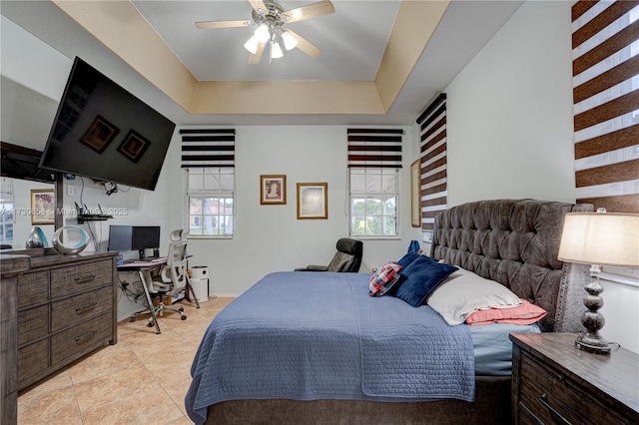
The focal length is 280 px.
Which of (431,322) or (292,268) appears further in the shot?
(292,268)

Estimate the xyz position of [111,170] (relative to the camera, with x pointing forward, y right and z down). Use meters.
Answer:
(2.95, -2.18, -0.44)

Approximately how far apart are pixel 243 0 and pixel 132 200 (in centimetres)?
277

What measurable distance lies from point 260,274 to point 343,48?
3.28 m

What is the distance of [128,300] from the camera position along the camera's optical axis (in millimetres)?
3500

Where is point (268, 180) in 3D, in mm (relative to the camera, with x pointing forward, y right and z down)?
(4383, -799, -504)

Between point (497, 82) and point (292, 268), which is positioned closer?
point (497, 82)

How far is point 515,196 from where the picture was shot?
2.01m

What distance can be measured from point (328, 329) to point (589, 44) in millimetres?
1966

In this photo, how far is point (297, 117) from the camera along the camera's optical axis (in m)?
4.05

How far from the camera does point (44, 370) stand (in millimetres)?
2049

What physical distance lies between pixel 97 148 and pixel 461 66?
11.8 ft

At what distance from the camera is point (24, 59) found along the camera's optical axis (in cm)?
231

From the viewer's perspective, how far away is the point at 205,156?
438cm

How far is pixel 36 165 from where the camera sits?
237 centimetres

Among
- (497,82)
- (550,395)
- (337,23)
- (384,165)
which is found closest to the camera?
(550,395)

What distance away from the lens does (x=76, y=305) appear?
2340 millimetres

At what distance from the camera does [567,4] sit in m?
1.59

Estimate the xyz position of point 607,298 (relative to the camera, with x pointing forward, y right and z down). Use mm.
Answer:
(1362, 1392, 417)

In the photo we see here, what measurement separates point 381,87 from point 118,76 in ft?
9.80

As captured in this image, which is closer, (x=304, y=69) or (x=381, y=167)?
(x=304, y=69)

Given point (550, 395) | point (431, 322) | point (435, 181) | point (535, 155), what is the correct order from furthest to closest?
point (435, 181) → point (535, 155) → point (431, 322) → point (550, 395)

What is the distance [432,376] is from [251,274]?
3420 mm
